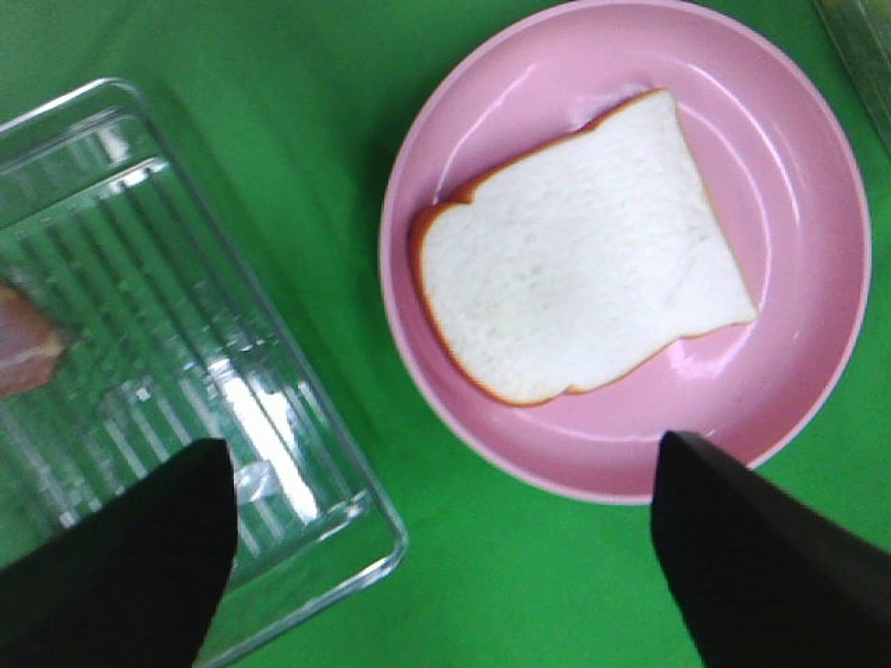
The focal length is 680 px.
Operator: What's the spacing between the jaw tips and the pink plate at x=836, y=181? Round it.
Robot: roughly 26cm
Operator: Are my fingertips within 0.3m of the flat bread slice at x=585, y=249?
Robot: yep
